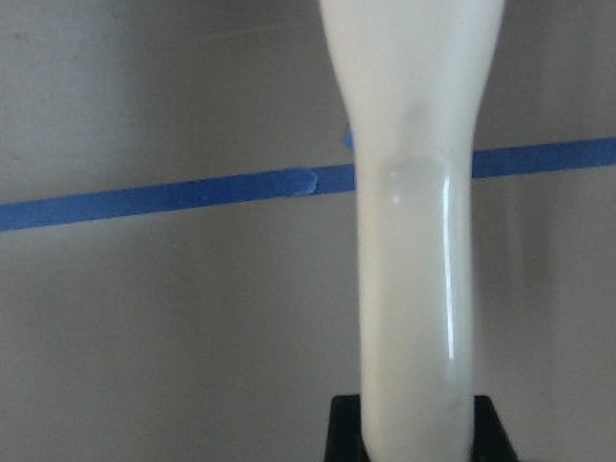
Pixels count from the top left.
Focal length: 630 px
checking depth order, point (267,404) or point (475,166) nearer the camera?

point (475,166)

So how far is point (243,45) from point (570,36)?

approx. 10.6 centimeters

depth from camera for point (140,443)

approx. 26.6 centimeters

